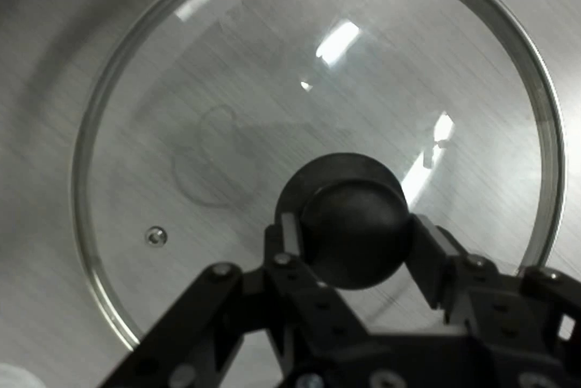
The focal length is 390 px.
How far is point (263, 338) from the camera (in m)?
0.291
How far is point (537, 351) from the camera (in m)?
0.083
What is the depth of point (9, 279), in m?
0.274
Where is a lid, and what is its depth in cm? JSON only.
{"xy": [248, 87], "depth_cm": 24.9}
